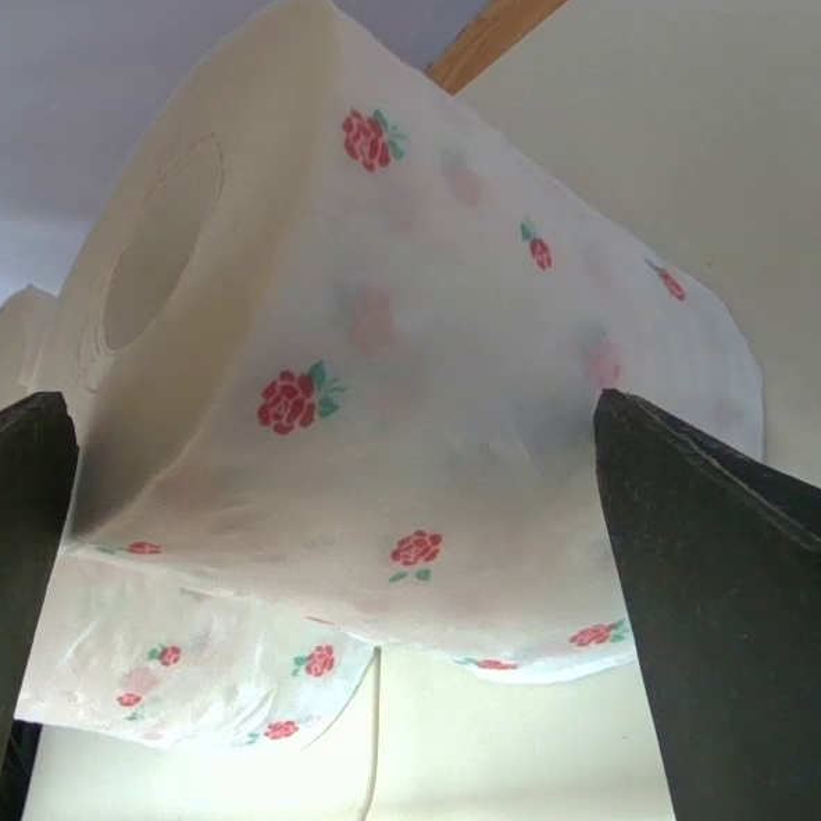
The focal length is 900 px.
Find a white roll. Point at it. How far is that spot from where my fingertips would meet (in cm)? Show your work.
Where the fingertips would meet: pixel (329, 421), depth ≈ 14.9 cm
White roll: pixel (360, 311), depth ≈ 12.0 cm
Ahead = object depth - fingertip depth = 12.0 - 14.9 = -2.9 cm
Right of the fingertips ≈ 0.4 cm
Down from the fingertips ≈ -1.8 cm
Distance = sqrt(ahead^2 + right^2 + down^2) = sqrt((-2.9)^2 + 0.4^2 + (-1.8)^2) = 3.4 cm
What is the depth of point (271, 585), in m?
0.14
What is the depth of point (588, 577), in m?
0.16
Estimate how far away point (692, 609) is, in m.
0.11
